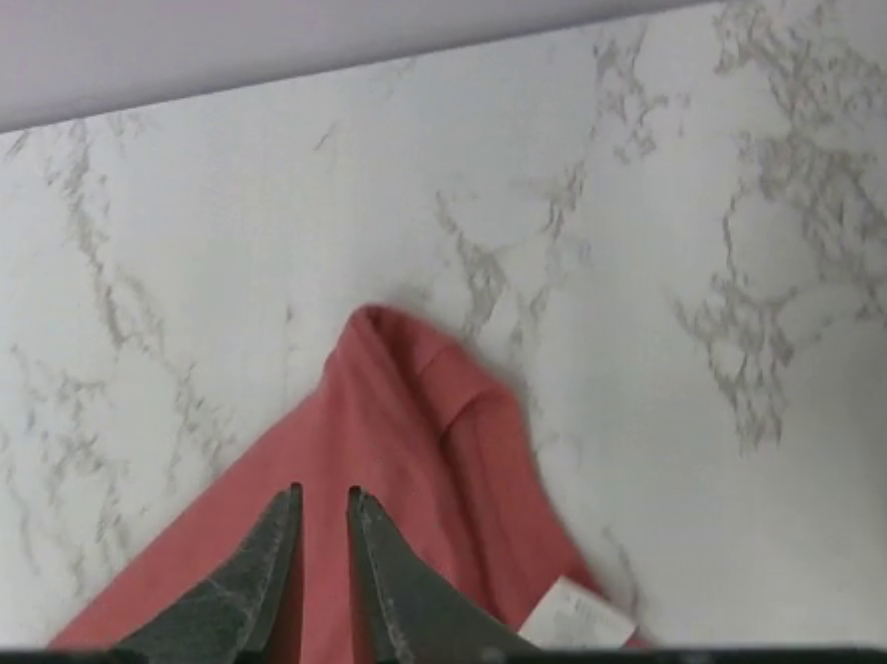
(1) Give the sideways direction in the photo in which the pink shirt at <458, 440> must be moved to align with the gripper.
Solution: Left.
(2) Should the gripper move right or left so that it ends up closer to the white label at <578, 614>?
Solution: Right.
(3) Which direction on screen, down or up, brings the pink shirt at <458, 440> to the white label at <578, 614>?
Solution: Down.
